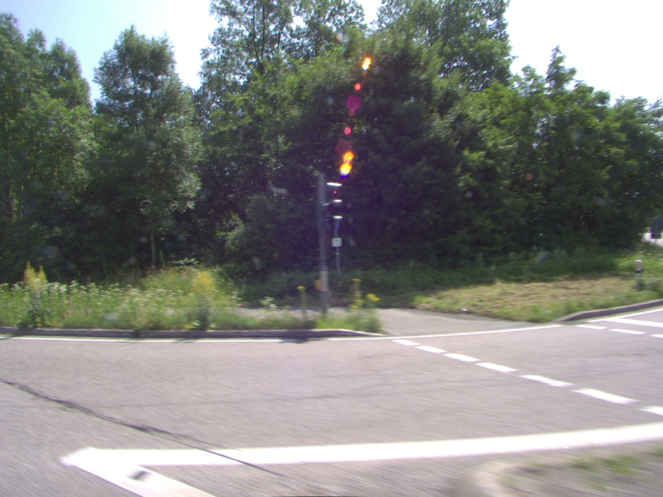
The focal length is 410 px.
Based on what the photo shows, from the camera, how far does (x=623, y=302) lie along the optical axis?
10745 mm

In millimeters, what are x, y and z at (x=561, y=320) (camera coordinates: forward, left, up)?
(9552, -5290, -1594)

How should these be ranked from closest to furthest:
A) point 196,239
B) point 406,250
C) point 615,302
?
1. point 615,302
2. point 406,250
3. point 196,239

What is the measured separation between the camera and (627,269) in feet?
57.4

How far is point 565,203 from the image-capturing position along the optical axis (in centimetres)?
2430

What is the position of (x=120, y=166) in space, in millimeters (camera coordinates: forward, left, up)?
(16525, 8697, 3266)

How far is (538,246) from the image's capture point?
21.1 m

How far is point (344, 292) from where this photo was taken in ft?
46.4

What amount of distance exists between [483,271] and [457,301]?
4.86 metres

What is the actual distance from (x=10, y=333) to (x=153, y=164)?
10237mm

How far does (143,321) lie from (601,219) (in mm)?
23324

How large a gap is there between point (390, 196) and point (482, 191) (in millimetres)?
4752

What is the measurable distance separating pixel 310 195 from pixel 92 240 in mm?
9836

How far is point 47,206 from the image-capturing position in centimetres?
1722

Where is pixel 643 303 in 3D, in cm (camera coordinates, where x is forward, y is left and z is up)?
(1112, -830, -142)

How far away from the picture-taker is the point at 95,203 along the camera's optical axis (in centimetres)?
1857

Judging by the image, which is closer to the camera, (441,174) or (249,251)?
(249,251)

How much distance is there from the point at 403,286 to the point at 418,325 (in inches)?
186

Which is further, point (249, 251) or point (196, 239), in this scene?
point (196, 239)

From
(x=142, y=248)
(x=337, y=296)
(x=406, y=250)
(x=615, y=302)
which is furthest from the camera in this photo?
(x=142, y=248)

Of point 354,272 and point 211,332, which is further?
point 354,272

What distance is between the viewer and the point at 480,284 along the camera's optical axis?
15.7 meters

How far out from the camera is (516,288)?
48.3ft
